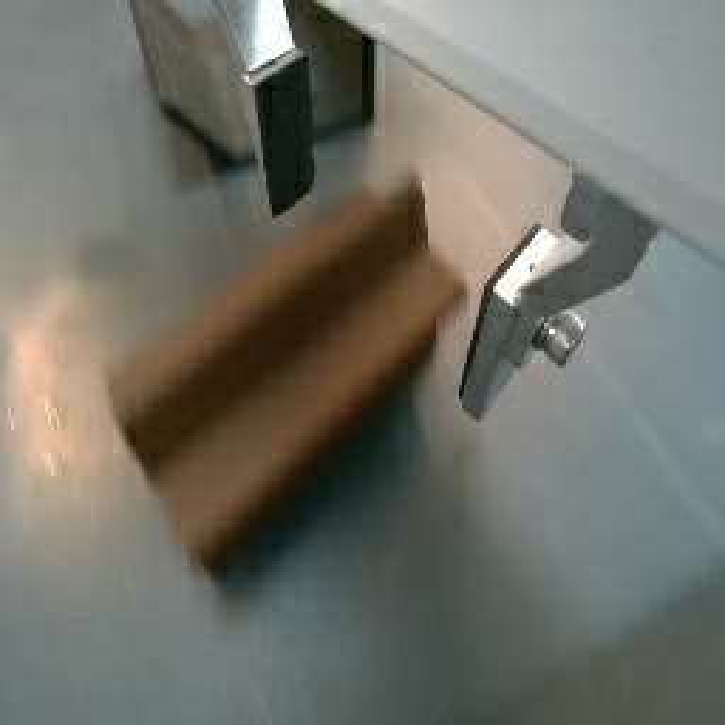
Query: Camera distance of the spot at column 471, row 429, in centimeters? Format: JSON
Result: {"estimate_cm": 15.6}
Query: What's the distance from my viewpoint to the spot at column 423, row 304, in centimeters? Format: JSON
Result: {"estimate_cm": 13.6}
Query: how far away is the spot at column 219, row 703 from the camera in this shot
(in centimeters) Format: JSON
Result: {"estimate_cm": 12.0}
